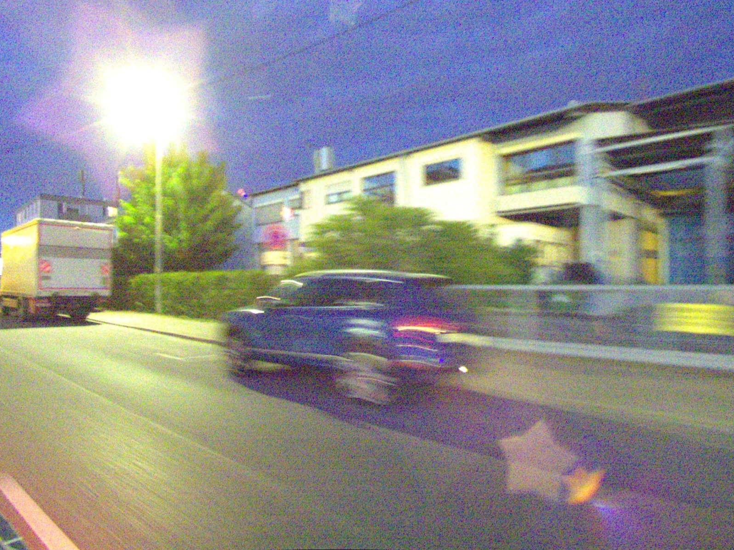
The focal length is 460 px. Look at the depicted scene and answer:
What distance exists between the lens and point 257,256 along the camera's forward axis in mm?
38821

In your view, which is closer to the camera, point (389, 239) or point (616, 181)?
point (389, 239)

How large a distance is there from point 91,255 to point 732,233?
107 ft

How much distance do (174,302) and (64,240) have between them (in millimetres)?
4817

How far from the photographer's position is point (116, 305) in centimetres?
2504

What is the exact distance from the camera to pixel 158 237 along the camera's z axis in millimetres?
20562

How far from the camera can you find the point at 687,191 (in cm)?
2656

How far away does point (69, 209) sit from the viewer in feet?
213

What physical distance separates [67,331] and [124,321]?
379 cm

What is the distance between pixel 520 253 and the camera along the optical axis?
66.8 feet

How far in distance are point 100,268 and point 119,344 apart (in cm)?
813

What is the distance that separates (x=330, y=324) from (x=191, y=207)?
18.2 m

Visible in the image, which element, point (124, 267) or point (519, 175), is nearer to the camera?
point (519, 175)

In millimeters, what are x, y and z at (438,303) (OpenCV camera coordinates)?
(870, 341, 5674)

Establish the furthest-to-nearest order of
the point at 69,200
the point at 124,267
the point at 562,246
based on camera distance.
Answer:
the point at 69,200 → the point at 124,267 → the point at 562,246

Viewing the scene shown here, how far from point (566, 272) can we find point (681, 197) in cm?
1047

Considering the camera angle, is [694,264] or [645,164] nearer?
[645,164]

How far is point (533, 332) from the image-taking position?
9.40 meters

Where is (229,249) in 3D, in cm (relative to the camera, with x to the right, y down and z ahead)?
(-756, -138, 2459)

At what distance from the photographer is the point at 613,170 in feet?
64.1

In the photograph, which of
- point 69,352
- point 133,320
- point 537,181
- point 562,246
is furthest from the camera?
point 562,246

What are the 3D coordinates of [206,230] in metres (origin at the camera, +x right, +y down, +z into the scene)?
(-8.01, -2.18, 22.41)

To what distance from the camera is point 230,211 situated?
25566mm
